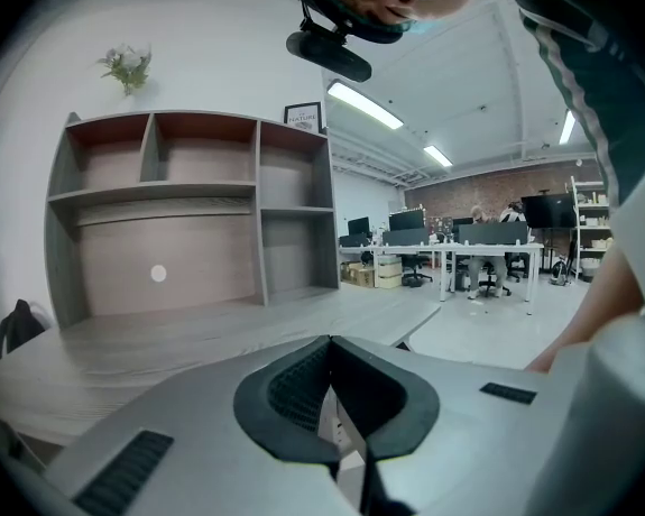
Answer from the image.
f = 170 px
When point (x=361, y=192) and point (x=426, y=296) are compared by distance to the camera, the closer is point (x=426, y=296).
When point (x=421, y=125) and point (x=322, y=164) are compared by distance to the camera, the closer is point (x=322, y=164).
When point (x=415, y=268) and point (x=237, y=293) are compared by distance to the camera, the closer is point (x=237, y=293).
Along the camera's viewing axis, point (x=405, y=192) is 496 centimetres out.
As the crow flies, point (x=322, y=164) to point (x=361, y=192) is 406 centimetres.
